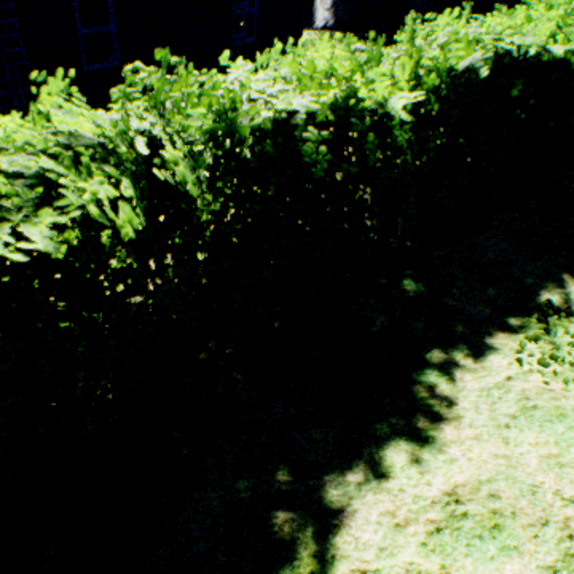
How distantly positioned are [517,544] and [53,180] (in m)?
3.90

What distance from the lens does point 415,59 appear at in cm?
590

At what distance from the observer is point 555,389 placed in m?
4.97

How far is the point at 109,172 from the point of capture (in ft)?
10.5

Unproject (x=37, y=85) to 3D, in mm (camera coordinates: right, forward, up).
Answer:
(-5945, 12062, 4663)

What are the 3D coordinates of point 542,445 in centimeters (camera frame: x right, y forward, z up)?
(199, 426, -130)

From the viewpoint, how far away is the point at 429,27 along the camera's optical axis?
6928mm

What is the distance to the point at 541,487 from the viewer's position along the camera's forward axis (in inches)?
153

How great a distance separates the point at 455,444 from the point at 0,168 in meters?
3.94

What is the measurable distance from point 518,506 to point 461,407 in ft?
3.34

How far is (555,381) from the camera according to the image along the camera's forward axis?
5.04 m

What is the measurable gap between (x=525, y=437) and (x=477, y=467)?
0.58m

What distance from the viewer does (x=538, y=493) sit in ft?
12.6

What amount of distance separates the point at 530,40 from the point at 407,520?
5.92m

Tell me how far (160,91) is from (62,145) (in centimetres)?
102

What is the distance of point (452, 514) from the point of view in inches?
142

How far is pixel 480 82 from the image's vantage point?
265 inches

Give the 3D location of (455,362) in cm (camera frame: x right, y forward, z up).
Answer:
(156, 514, -77)
